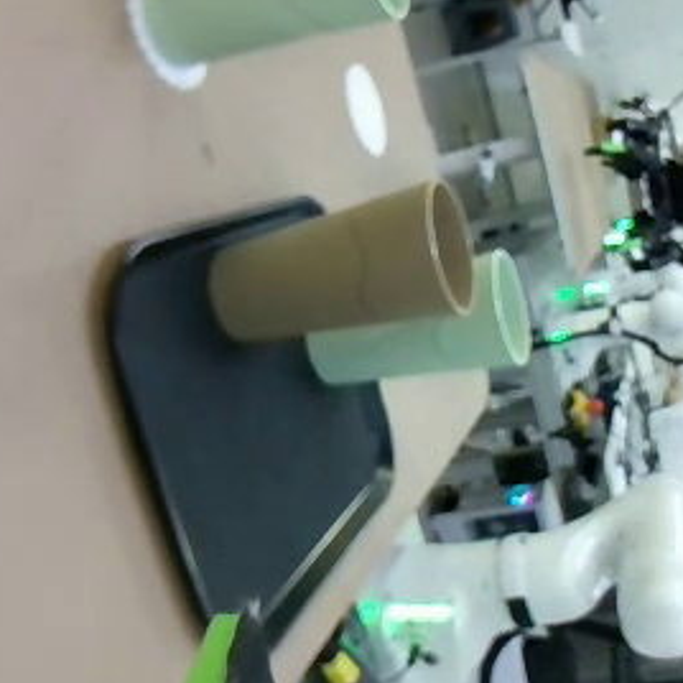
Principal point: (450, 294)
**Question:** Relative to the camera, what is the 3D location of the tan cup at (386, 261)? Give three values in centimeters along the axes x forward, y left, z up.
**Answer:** 54.6, 3.8, 2.0

